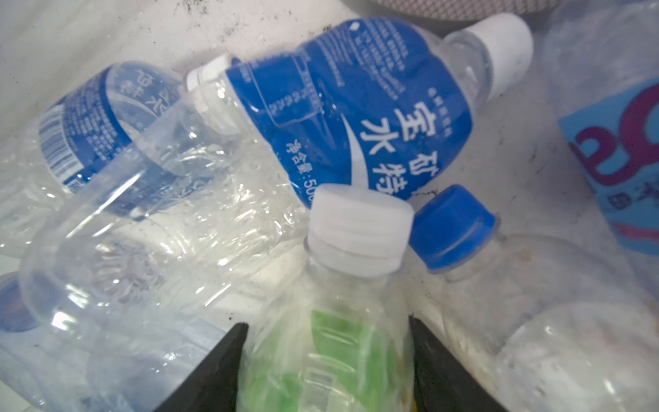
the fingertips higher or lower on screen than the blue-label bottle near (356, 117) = Lower
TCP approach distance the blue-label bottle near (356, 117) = 1.6cm
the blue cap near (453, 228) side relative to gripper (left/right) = Right
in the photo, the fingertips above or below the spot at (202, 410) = Above
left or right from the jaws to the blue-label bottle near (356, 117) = Right
